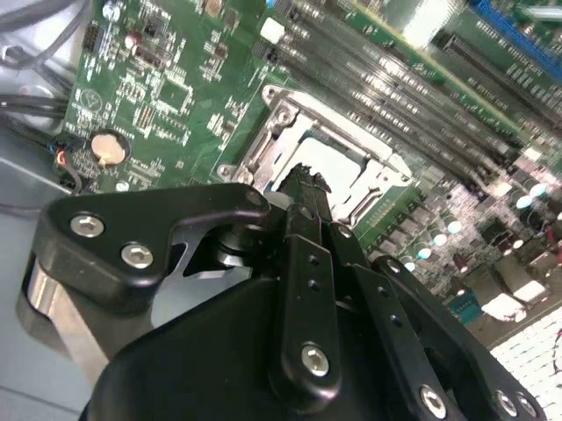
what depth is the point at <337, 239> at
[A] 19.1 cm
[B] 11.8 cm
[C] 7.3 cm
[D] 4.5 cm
[B] 11.8 cm
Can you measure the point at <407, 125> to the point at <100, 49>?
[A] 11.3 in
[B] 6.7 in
[B] 6.7 in
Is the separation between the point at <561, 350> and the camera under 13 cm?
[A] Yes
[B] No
[B] No
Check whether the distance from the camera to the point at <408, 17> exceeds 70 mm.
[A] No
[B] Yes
[B] Yes
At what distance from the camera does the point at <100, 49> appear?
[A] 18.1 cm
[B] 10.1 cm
[A] 18.1 cm
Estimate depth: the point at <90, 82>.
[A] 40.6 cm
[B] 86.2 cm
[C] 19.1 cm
[C] 19.1 cm
